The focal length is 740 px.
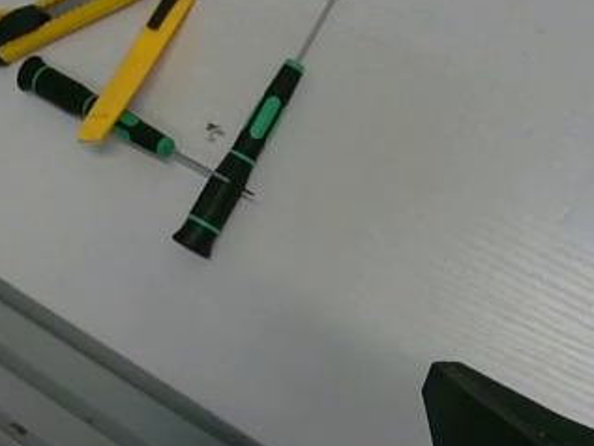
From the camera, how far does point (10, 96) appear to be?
0.383 metres

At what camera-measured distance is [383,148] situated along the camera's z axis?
1.083 feet

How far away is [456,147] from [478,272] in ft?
0.178

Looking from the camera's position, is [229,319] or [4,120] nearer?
[229,319]

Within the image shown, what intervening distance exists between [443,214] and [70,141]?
0.187 m

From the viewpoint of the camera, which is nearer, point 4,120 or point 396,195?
point 396,195

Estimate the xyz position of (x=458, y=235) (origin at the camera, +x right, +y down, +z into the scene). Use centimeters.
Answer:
(6.6, 0.5, 31.6)

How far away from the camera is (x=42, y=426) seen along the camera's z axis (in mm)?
356

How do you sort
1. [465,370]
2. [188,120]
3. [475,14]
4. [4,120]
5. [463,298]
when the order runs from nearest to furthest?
1. [465,370]
2. [463,298]
3. [475,14]
4. [188,120]
5. [4,120]

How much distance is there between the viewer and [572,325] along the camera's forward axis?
300 mm

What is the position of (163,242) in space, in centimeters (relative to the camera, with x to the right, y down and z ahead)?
(-6.4, 0.9, 34.7)

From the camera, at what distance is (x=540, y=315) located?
30.3cm

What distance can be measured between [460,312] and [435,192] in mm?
51

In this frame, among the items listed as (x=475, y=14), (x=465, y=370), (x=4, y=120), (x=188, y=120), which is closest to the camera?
(x=465, y=370)

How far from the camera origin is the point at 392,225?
323 mm

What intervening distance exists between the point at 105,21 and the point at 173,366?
0.590 feet

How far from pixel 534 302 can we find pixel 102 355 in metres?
0.197

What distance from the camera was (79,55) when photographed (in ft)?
1.235

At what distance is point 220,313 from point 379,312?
7.2 cm

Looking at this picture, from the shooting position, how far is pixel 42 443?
13.97 inches

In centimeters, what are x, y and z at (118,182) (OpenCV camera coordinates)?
(-8.8, -2.0, 35.8)

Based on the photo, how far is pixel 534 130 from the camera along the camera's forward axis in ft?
1.040
